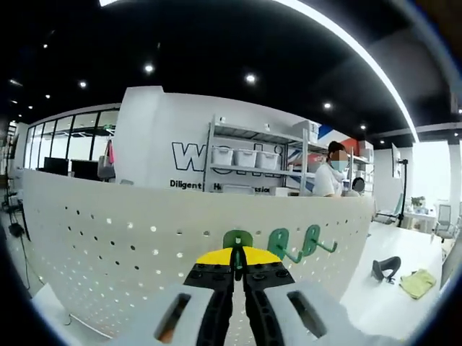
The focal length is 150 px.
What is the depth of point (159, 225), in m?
0.122
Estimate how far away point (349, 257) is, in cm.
19.7
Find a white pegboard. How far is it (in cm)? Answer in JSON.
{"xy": [112, 243], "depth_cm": 10.9}
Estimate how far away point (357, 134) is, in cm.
347.4
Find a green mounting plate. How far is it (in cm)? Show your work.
Position in the image: (229, 239)
Edge pixels: (223, 239), (252, 237)
Size in the image = √((252 − 223)² + (239 − 237)²) = 29 px
Real size ≈ 2.4 cm
Distance from the camera = focal length × real size / size in the image = 150 × 2.4 / 29 = 12.4 cm
